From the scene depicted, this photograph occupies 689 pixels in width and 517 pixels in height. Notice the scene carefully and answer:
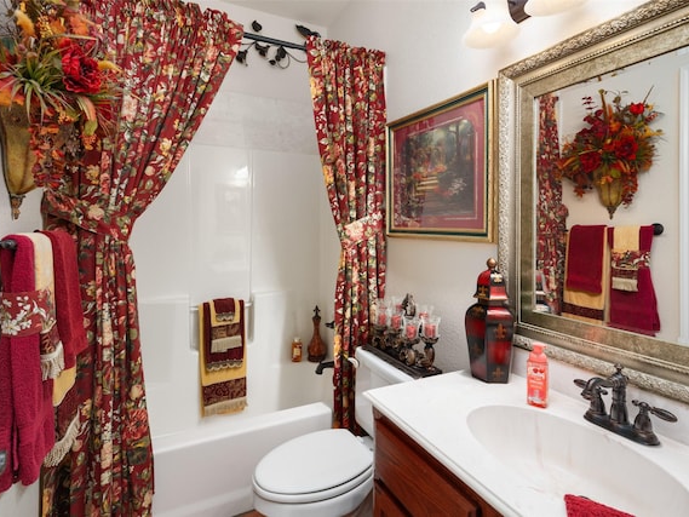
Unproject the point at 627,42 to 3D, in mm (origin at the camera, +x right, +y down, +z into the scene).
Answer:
(741, -564, 963)

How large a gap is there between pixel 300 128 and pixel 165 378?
185 cm

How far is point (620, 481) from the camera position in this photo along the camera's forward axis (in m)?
0.85

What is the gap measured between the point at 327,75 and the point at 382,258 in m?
0.96

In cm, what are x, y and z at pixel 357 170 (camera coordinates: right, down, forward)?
(7, -46, 195)

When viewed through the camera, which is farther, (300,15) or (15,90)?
(300,15)

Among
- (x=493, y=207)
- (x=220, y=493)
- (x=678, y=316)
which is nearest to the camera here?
(x=678, y=316)

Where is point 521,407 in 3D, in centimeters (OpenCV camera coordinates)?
(51, 43, 106)

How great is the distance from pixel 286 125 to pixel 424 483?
231 cm

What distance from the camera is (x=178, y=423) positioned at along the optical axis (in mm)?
2265

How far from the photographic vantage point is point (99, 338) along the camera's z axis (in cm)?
147

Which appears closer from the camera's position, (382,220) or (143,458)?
(143,458)

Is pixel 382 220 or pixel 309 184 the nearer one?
pixel 382 220

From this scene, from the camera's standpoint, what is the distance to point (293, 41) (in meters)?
2.56

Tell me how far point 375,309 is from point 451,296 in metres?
0.46

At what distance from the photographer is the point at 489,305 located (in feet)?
4.08

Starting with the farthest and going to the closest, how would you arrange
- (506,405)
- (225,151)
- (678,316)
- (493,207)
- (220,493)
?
(225,151)
(220,493)
(493,207)
(506,405)
(678,316)

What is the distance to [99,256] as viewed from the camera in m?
1.49

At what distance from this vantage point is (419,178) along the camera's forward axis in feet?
5.81

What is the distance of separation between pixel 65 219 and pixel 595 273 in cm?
185

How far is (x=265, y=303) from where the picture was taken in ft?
8.38

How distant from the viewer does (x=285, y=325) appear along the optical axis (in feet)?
8.64

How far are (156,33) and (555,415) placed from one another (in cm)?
202
